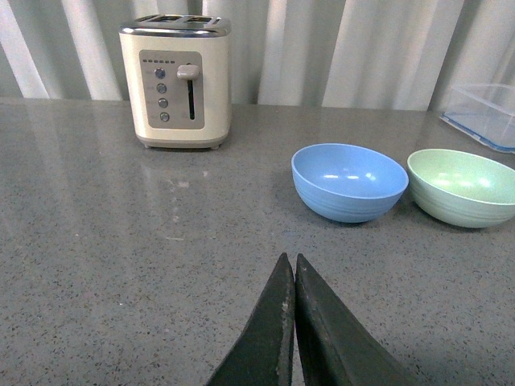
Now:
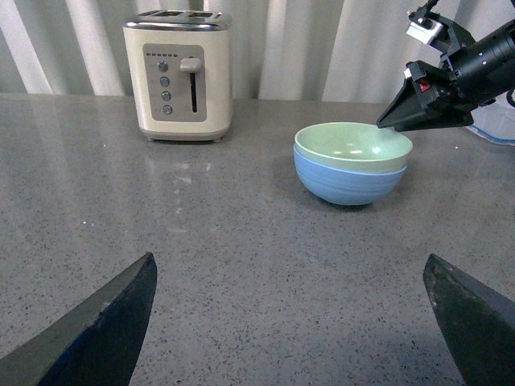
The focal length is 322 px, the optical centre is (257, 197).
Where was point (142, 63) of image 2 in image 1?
[138, 70]
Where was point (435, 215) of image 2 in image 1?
[438, 228]
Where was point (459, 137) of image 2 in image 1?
[461, 145]
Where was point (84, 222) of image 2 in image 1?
[77, 234]
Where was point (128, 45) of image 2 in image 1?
[124, 51]
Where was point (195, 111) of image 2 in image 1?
[192, 118]
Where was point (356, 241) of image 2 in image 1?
[357, 256]
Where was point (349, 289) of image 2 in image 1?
[351, 308]
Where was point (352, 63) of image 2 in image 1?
[352, 68]
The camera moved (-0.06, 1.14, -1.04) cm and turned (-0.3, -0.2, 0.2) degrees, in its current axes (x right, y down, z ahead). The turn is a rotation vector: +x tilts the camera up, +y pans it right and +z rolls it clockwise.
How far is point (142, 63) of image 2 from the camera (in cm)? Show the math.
Match in image 1: (138, 70)
Lens distortion: small
With the camera's turn undone = (138, 70) rotated by (0.3, 0.2, -0.2) degrees = (139, 69)
Disparity in y = 69 - 63 = 6 px, too small to triangulate
Depth by eye ≈ 44.4 cm
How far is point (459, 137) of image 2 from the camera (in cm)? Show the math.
Match in image 1: (461, 145)
Lens distortion: small
With the camera's turn undone = (461, 145) rotated by (0.3, 0.2, -0.2) degrees = (463, 142)
Disparity in y = 142 - 137 = 5 px, too small to triangulate
Depth by eye ≈ 61.3 cm
